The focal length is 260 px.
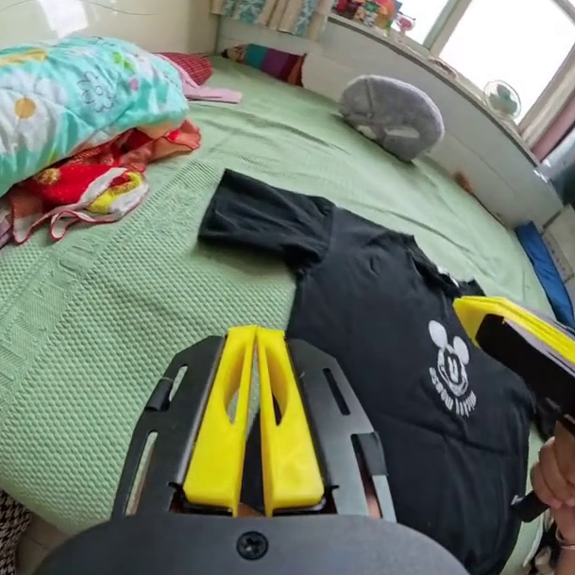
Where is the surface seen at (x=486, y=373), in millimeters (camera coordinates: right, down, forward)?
(375, 136, 401)

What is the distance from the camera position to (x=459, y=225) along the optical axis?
80.2 centimetres

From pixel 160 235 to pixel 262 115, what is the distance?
1.874 ft

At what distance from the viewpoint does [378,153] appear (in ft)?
2.877

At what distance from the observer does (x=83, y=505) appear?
0.130m

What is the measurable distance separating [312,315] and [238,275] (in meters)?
0.097

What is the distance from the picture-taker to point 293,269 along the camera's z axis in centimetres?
33.9

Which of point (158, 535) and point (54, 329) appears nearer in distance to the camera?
point (158, 535)

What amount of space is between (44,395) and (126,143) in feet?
1.317

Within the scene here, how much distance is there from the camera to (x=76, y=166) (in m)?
0.268

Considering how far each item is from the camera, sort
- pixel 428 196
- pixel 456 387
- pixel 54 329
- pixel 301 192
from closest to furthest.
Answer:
pixel 54 329 < pixel 456 387 < pixel 301 192 < pixel 428 196

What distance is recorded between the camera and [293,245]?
0.327 metres

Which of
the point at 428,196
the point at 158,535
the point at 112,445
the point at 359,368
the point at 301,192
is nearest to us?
the point at 158,535

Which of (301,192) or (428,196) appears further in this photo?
(428,196)

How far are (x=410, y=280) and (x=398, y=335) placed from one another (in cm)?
12.2

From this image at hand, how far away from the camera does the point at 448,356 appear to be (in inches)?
14.97

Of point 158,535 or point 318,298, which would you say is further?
point 318,298

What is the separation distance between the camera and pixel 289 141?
0.624 m

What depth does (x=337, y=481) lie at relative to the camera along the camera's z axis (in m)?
0.057

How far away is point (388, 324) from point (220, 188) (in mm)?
324

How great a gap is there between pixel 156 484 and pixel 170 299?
0.231 meters

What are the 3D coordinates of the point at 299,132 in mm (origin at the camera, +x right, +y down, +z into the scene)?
(42, -429, 685)

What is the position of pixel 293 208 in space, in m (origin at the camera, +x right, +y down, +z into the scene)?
(0.010, -0.125, 0.415)
